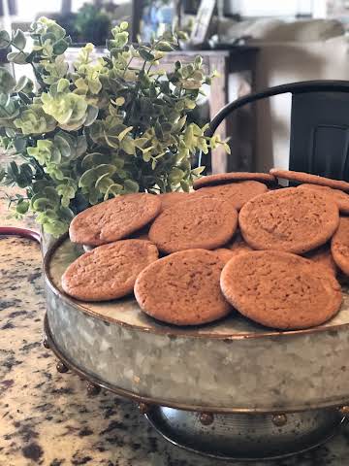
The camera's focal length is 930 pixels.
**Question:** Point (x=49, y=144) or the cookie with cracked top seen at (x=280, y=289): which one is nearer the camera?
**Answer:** The cookie with cracked top seen at (x=280, y=289).

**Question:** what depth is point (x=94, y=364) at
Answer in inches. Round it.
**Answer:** About 22 in from the camera.

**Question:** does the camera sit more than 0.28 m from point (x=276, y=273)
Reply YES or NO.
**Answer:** YES

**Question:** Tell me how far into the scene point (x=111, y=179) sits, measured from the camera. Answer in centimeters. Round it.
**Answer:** Somewhere near 76 cm.

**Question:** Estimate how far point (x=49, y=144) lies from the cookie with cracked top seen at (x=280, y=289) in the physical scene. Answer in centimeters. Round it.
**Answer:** Around 25 cm.

